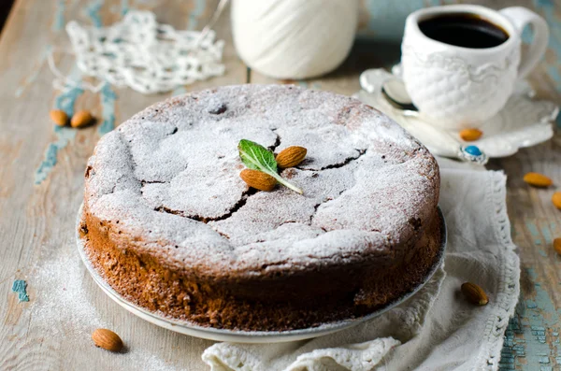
Prompt: Give me the range from the camera to the chocolate cake at (248, 231). (Unit: millimeters) Roughly is fine.
Response: 607 millimetres

Prompt: Camera-to-mint leaf sprig at (262, 161) range (millimeters)? Roughly is fine.
Response: 647 millimetres

Prompt: If I'm looking through this camera, how far away is the scattered almond at (258, 179) (millimeters)? Roughly is fine.
Response: 635 millimetres

Prompt: which is deeper the white ceramic plate at (233, 333) or the white coffee cup at (467, 68)
Response: the white coffee cup

